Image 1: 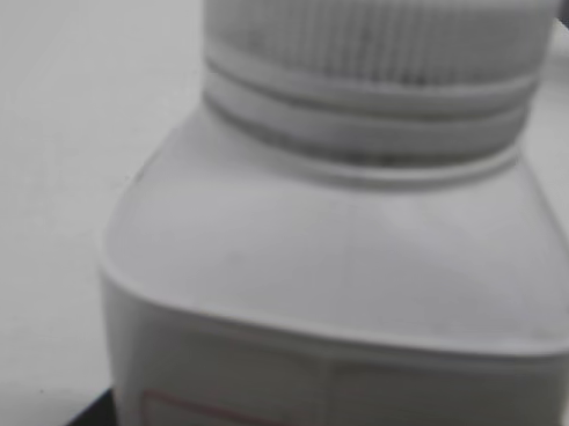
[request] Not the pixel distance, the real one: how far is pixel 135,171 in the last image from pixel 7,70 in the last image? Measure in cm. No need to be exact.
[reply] It comes to 15 cm.
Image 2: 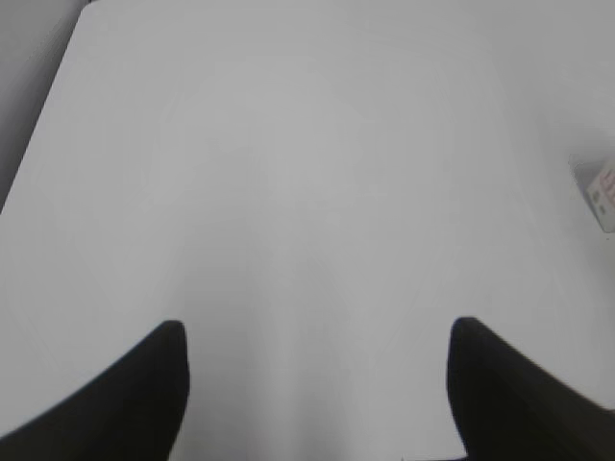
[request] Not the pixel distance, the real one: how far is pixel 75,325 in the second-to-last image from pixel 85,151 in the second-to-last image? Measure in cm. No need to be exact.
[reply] About 12 cm.
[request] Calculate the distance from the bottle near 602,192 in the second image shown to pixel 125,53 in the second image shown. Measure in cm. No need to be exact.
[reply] It comes to 55 cm.
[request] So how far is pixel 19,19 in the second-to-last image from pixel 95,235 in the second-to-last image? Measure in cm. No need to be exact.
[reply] Best guess: 29 cm.
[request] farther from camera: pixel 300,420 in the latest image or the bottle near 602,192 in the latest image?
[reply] The bottle near 602,192 in the latest image.
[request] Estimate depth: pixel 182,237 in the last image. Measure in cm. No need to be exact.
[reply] 43 cm or so.
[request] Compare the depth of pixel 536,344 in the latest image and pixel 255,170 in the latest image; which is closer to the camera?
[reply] The nearer one is pixel 536,344 in the latest image.
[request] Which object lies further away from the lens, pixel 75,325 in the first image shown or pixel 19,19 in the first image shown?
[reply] Pixel 19,19 in the first image shown sits farther back.
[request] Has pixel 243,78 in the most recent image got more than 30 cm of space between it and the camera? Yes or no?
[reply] yes
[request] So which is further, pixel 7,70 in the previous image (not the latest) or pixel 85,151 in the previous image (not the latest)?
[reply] That's pixel 7,70 in the previous image (not the latest).
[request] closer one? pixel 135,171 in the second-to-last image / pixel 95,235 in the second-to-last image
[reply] Pixel 95,235 in the second-to-last image is the nearer one.
